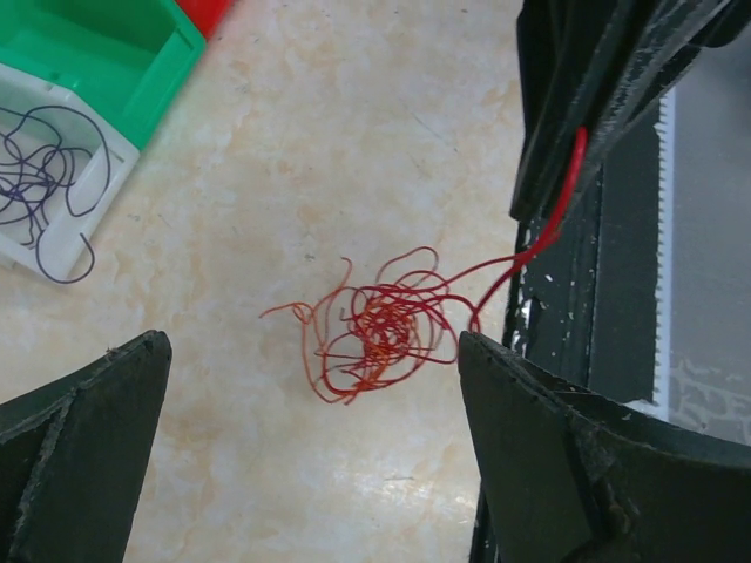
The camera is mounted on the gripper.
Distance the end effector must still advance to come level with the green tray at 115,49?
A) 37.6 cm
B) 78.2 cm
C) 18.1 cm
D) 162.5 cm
A
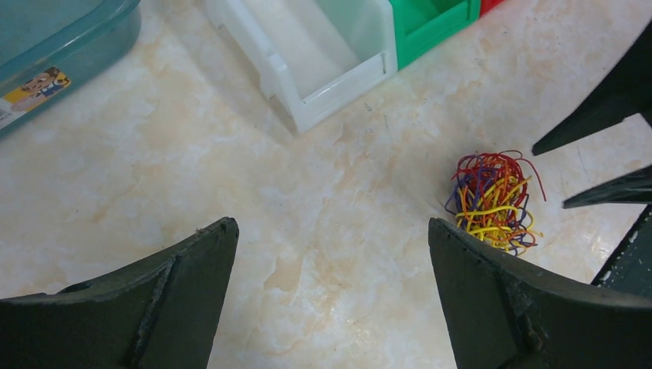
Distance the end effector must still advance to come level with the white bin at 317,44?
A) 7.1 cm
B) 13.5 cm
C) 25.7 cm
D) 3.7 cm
C
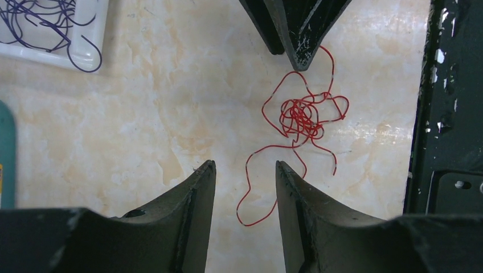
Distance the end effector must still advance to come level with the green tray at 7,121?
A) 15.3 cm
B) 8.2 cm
A
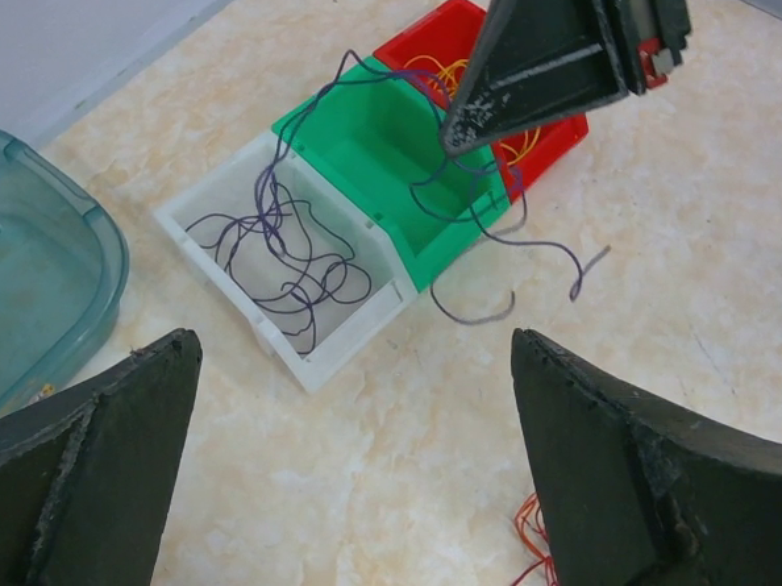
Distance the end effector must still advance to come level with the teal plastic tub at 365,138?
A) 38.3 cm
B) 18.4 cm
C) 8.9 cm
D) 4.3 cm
A
